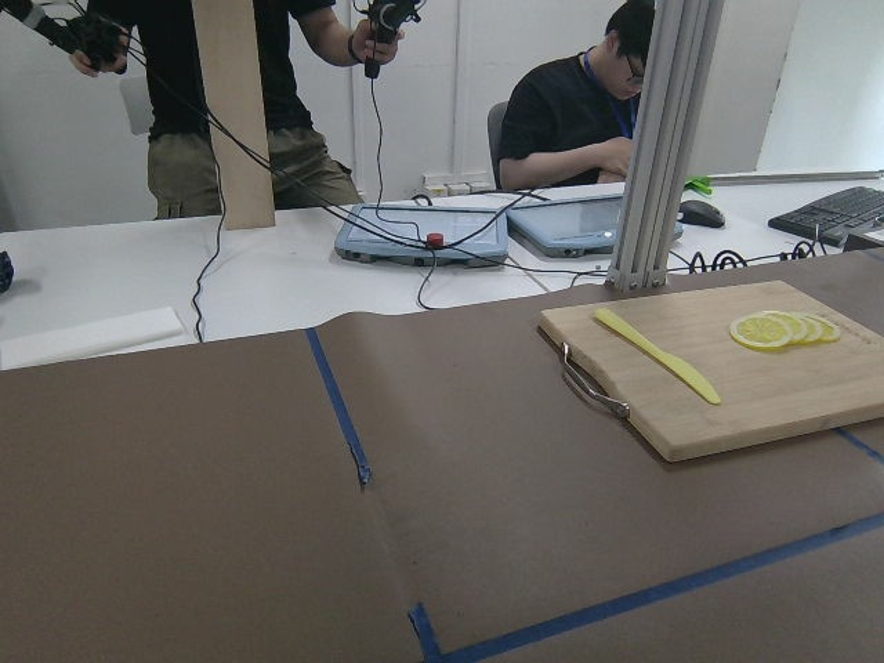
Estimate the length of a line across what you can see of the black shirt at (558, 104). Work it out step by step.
Actual size ≈ 23.7 cm
Opposite edges: (549, 63), (569, 148)
Size in the image = √((569 − 549)² + (148 − 63)²) = 87 px
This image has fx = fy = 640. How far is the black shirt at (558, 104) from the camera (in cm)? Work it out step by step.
Distance from the camera = focal length × actual size ÷ size in the image = 640 × 23.7 ÷ 87 = 174.3 cm
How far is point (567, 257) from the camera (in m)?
1.12
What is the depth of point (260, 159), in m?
1.16
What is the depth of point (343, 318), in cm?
68.9
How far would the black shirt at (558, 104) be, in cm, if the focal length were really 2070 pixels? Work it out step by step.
Distance from the camera = focal length × actual size ÷ size in the image = 2070 × 23.7 ÷ 87 = 563.9 cm
